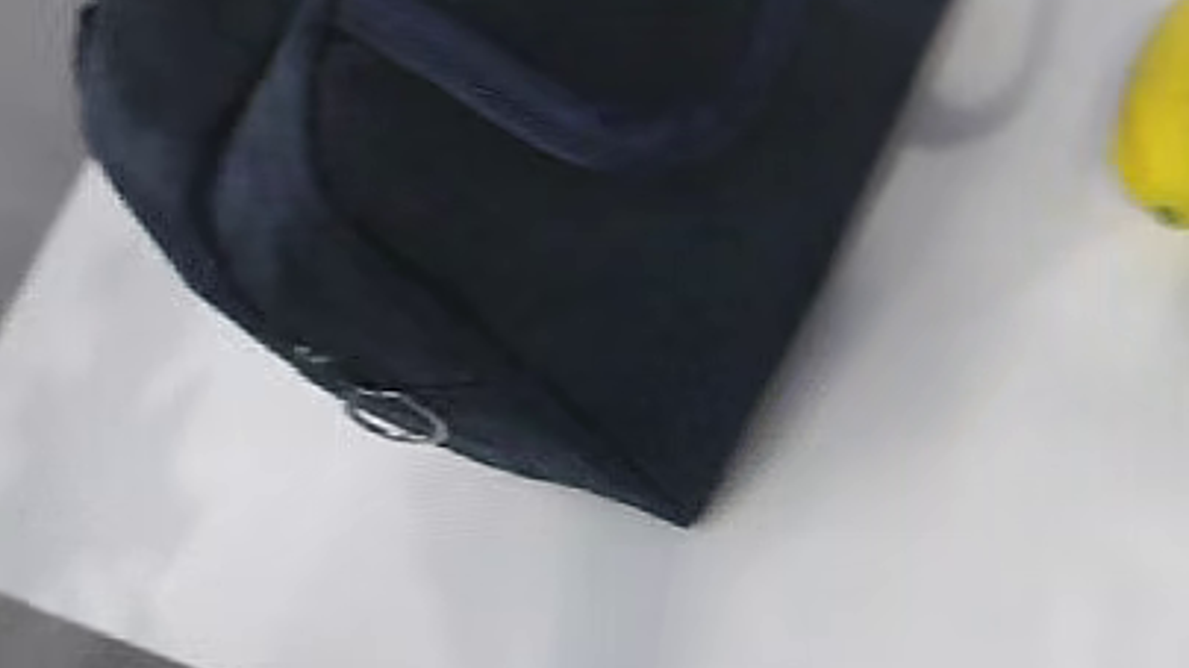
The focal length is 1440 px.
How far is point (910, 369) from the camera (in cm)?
43.9
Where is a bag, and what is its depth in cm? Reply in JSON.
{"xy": [551, 148], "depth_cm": 37.1}
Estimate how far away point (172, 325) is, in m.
0.671
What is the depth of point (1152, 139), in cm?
38.5
